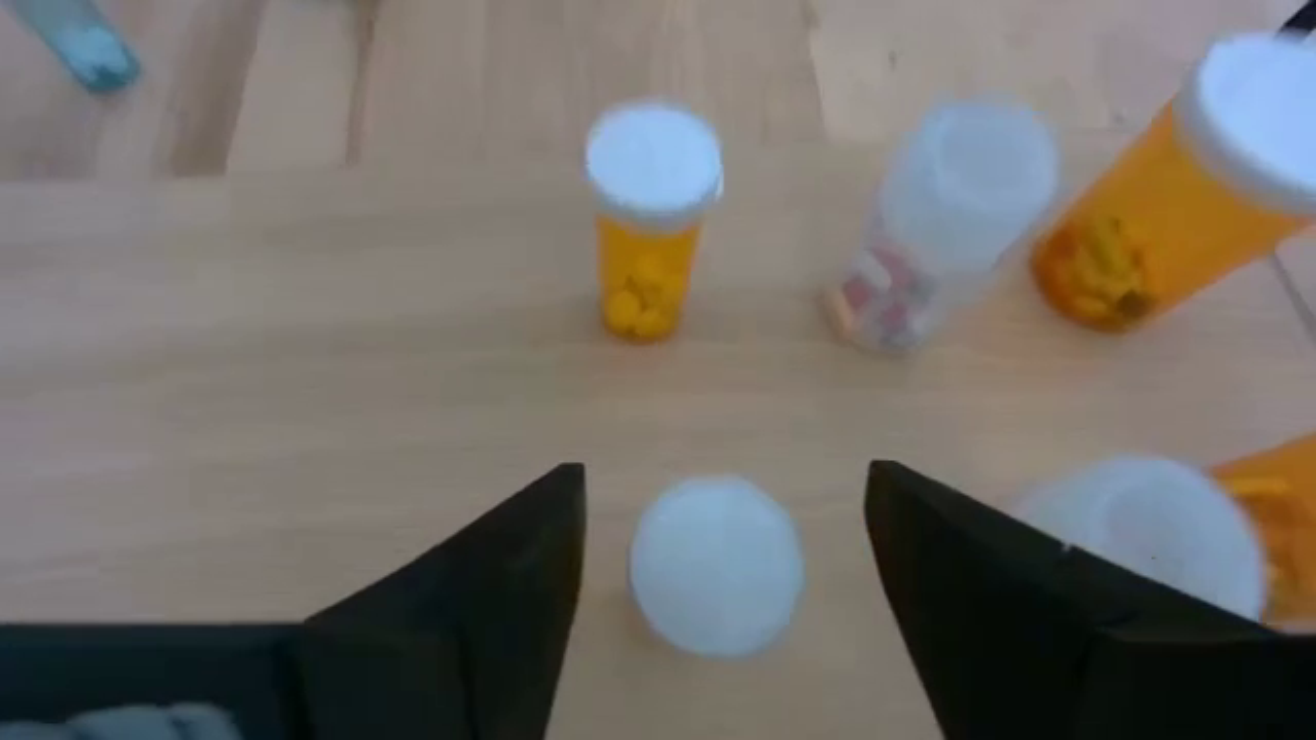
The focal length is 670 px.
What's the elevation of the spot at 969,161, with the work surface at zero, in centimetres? 6.0cm
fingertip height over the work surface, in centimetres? 5.5cm
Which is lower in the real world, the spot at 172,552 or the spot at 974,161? the spot at 172,552
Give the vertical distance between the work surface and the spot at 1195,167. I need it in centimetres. 5.7cm
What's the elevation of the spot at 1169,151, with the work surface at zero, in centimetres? 5.4cm
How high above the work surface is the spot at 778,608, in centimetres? 6.3cm
